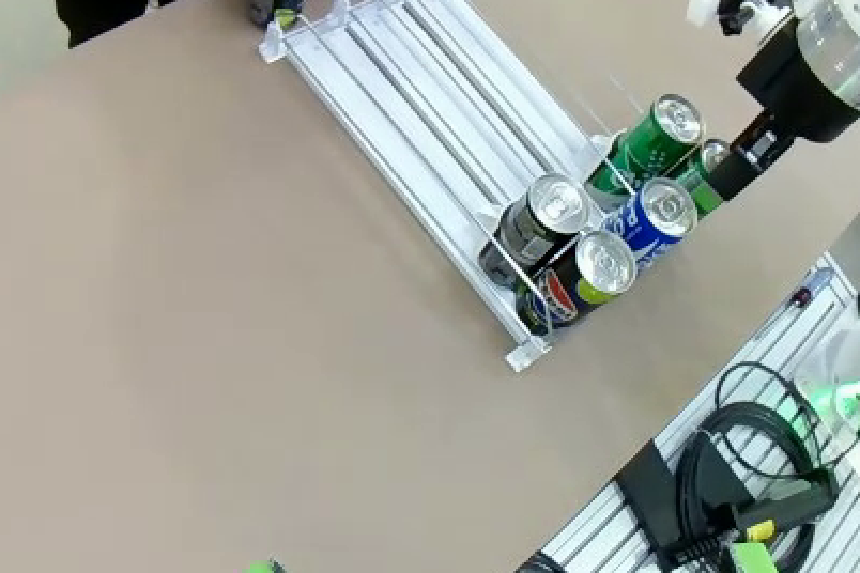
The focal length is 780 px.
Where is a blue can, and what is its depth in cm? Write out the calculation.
Position in the image: (657, 217)
Endpoints: (627, 242), (686, 192)
Apparent span = √((686 - 627)² + (242 - 192)²) = 77 px
Real span ≈ 6.2 cm
Depth = focal length × real span / apparent span = 780 × 6.2 / 77 = 62.8 cm
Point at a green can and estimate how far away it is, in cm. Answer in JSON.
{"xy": [662, 142], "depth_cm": 61.8}
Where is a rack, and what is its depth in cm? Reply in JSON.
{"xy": [439, 101], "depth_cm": 70.8}
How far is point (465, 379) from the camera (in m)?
0.640
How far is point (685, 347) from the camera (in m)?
0.728
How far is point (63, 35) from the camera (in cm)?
155.4
